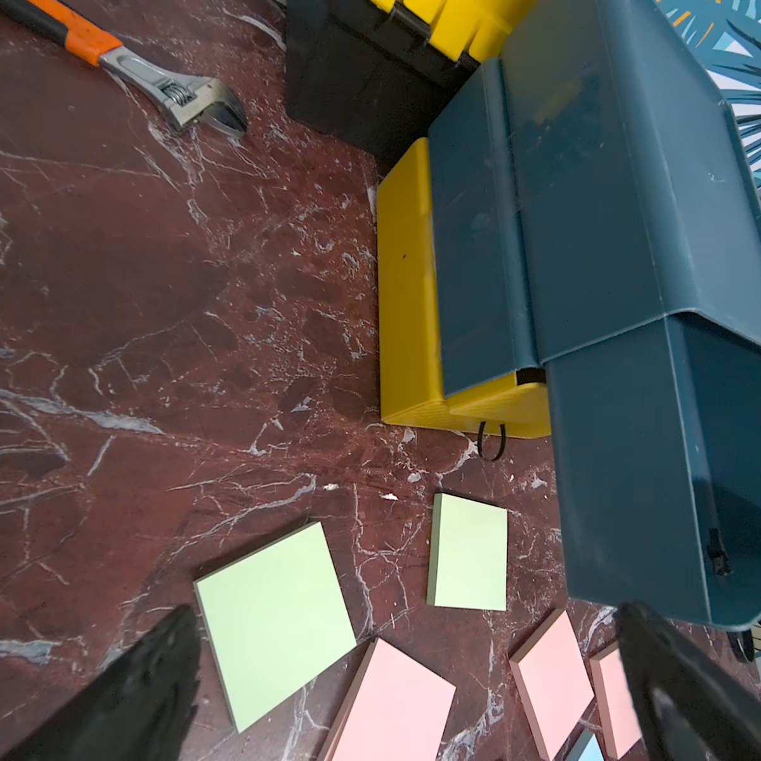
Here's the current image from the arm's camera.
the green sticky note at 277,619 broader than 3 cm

Yes.

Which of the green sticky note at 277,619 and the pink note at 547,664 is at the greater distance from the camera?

pink note

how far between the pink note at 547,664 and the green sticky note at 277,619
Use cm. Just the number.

25.1

